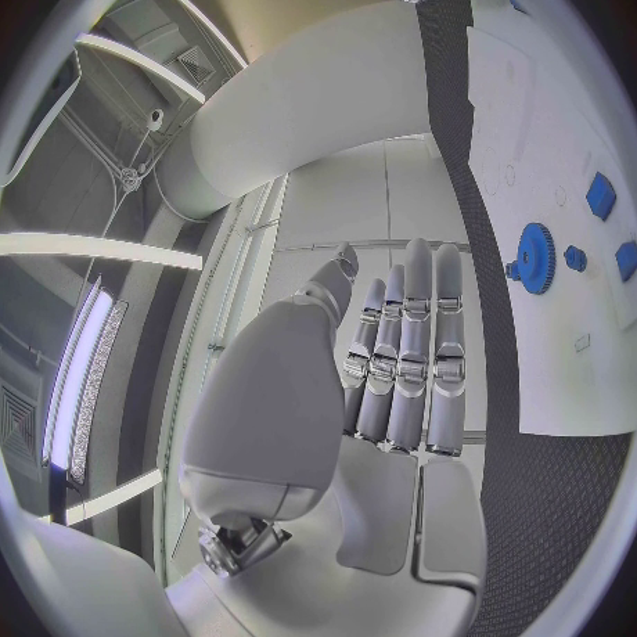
the depth at point (429, 219) in m? Just the number. 1.050
Of point (165, 479) and point (463, 183), which sits deeper in the scene? point (165, 479)
How far does the camera sit from point (292, 279) in m? Just the number. 1.253
Tell me the distance from the viewpoint to point (151, 355). I need it in m. Just the number. 1.206
Camera-to-point (283, 141) range in m? Just the number. 1.171
How far away does point (295, 209) sit from the point where this was shot in m? Just the number. 1.481
